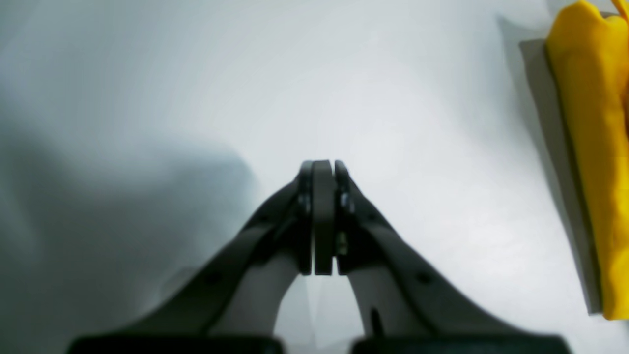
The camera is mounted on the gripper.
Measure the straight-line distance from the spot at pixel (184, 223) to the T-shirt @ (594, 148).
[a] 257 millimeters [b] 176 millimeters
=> [a] 257 millimeters
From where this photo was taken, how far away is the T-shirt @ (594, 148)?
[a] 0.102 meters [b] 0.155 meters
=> [b] 0.155 meters
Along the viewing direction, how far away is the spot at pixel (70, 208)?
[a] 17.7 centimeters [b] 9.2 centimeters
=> [a] 17.7 centimeters
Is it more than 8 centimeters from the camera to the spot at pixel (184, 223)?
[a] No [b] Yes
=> [b] Yes
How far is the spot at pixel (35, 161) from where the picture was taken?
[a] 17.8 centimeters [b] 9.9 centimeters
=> [a] 17.8 centimeters
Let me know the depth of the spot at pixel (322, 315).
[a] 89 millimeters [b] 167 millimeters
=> [b] 167 millimeters
